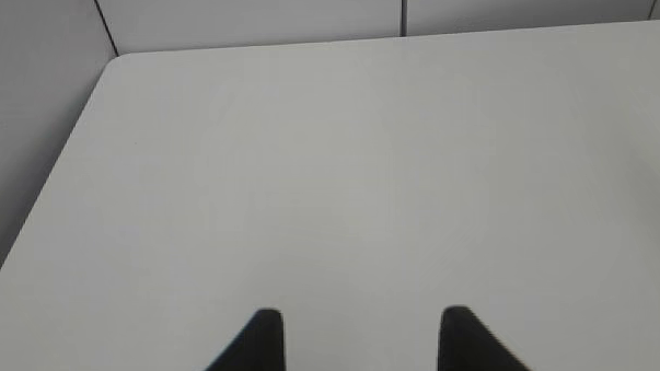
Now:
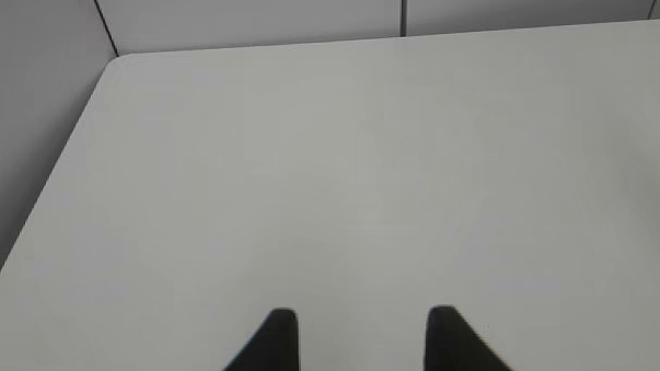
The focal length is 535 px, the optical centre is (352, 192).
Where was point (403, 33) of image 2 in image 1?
[403, 33]
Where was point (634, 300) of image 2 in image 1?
[635, 300]
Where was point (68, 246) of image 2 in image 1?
[67, 246]
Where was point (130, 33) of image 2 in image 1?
[130, 32]
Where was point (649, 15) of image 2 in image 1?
[649, 15]
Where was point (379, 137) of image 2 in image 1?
[379, 137]
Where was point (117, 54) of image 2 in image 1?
[117, 53]
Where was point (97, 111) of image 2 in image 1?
[97, 110]
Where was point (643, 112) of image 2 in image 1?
[644, 112]
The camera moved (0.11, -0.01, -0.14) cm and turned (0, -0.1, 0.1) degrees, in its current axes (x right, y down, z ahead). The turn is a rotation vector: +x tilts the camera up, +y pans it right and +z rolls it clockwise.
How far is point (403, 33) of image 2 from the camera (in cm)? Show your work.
Match in image 1: (403, 33)
Lens distortion: small
Without the rotation = (403, 33) rotated by (0, 0.1, -0.1) degrees = (404, 33)
Shift in x = 404 - 403 = 1 px, too small to triangulate
Depth by eye: about 64.3 cm
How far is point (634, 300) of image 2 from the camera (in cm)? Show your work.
Match in image 1: (635, 300)
Lens distortion: small
Without the rotation = (635, 300) rotated by (0, 0.1, -0.1) degrees = (636, 300)
Shift in x = 636 - 634 = 2 px, too small to triangulate
Depth by eye: about 36.3 cm
